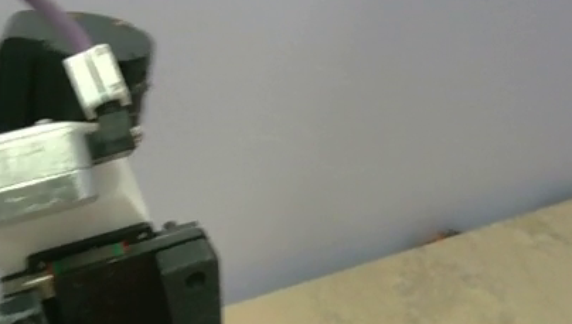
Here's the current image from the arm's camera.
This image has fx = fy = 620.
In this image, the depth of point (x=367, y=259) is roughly 84.7 centimetres.
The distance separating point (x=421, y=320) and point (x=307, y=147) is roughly 23.7 centimetres.
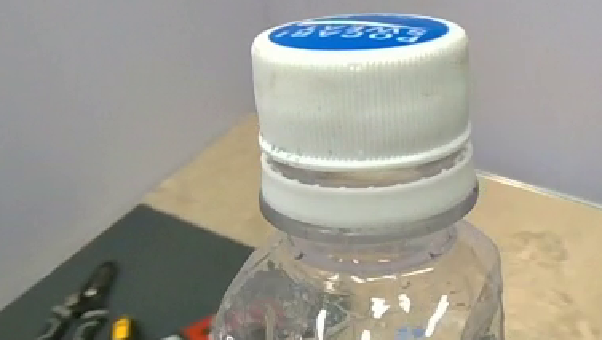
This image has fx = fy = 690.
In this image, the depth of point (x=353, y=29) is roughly 9.9 centimetres.
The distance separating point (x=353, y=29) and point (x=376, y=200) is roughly 2.5 centimetres.
